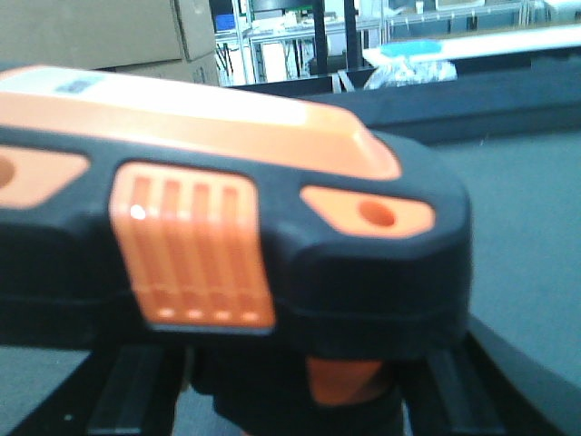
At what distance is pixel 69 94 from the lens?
0.075 metres

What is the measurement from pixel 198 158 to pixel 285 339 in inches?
1.15

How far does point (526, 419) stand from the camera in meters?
0.067

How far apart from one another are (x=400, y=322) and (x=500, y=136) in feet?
2.106

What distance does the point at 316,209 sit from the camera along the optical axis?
62 mm

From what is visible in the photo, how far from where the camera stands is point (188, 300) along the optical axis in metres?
0.063

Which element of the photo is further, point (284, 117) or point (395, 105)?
point (395, 105)

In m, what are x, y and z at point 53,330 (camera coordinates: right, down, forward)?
(-0.033, 0.018, 0.062)

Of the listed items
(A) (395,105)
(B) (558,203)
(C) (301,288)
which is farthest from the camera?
(A) (395,105)

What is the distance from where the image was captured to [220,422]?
256 millimetres

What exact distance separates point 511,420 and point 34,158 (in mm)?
81

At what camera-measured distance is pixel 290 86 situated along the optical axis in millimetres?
1185

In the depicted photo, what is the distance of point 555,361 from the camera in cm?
27.0

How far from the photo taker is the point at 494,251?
0.383m

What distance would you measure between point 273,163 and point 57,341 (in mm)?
40

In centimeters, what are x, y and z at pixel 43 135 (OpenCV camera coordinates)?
(-3.6, -1.0, 6.4)

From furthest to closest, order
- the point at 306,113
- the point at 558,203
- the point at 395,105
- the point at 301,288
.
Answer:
the point at 395,105, the point at 558,203, the point at 306,113, the point at 301,288

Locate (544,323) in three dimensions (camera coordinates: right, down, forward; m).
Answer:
(0.166, 0.080, 0.299)

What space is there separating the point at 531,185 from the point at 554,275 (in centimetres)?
17.2

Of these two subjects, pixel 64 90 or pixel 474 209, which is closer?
pixel 64 90

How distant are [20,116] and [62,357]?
0.993 feet

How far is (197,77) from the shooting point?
75.4 centimetres

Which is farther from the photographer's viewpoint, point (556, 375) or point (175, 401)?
point (175, 401)
